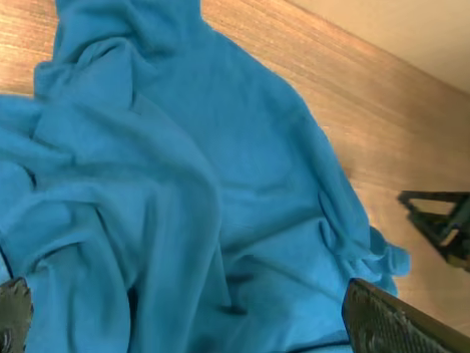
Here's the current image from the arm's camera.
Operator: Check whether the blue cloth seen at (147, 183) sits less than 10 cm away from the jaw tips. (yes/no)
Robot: no
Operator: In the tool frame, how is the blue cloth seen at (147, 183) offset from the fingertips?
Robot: left: 3.7 cm, down: 6.0 cm, forward: 19.2 cm
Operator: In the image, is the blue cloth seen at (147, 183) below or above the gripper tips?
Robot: above
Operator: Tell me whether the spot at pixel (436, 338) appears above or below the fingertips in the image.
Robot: below
